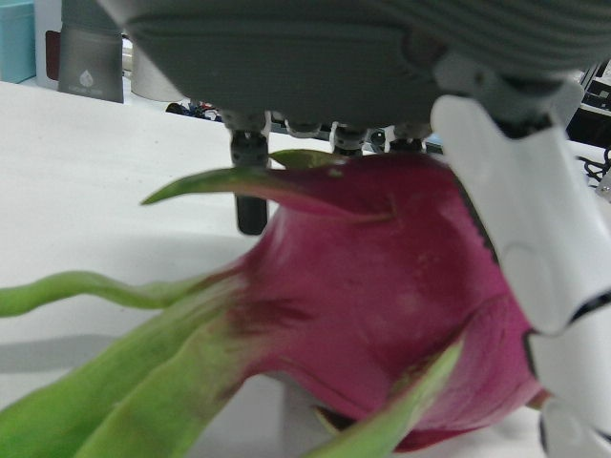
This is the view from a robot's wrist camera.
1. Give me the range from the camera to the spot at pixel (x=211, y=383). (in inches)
4.7in
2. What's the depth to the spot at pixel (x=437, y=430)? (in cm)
14.0cm
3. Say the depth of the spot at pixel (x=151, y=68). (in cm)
66.3cm
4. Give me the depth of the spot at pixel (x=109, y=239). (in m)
0.230m
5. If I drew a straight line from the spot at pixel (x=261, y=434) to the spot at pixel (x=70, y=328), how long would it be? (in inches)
3.4in
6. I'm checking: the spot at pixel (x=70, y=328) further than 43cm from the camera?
no
